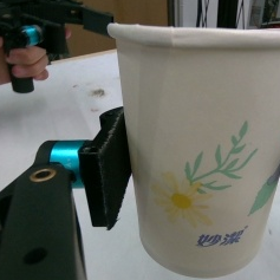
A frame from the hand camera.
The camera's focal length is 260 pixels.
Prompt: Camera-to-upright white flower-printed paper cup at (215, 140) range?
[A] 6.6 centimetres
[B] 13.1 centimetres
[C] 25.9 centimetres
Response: A

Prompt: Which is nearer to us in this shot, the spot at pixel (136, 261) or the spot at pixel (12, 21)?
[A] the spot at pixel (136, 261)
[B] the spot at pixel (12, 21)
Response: A

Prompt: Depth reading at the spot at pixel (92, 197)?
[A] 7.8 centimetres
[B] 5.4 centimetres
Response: A

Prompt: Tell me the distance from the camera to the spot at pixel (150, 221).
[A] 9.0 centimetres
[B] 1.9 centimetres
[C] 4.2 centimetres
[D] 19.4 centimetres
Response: A

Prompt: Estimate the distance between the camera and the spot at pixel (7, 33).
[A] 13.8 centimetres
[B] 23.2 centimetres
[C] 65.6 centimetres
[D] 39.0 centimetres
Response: B

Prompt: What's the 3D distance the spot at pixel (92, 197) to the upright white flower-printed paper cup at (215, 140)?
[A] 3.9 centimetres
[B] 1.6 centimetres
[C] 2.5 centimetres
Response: A

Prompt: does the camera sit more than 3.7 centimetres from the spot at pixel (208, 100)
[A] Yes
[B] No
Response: A

